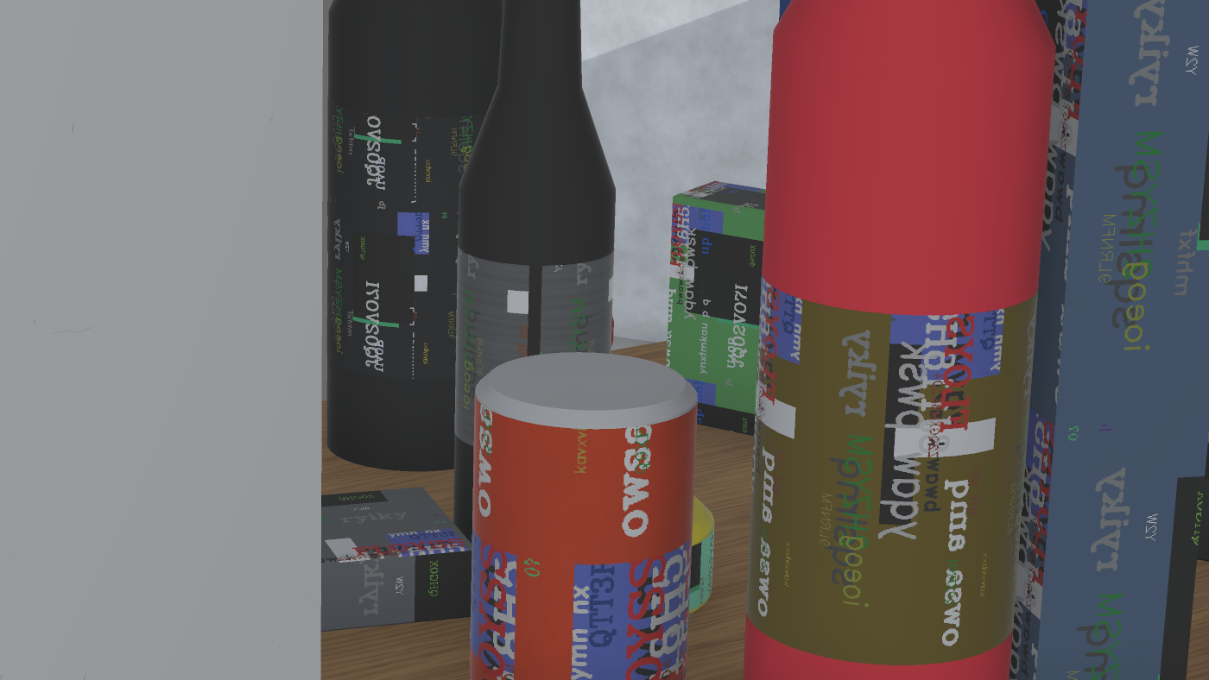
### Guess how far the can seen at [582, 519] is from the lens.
Around 94.2 cm.

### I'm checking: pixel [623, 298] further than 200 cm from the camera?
yes

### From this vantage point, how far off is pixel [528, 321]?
The depth is 109.6 cm.

